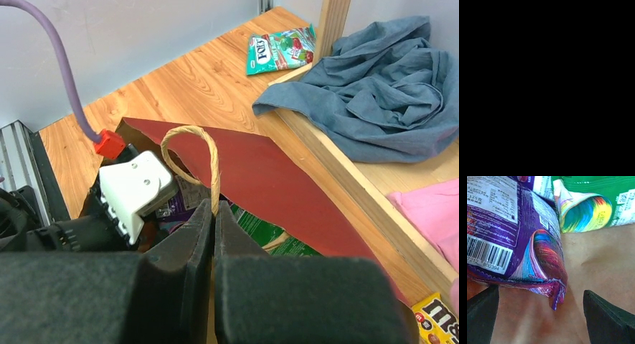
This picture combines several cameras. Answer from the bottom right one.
The green packet at x=623, y=187, relative to the gripper: left side or right side?
right
What's the remaining forward stroke to the green packet at x=623, y=187 in centimetres? Digits only.
9.0
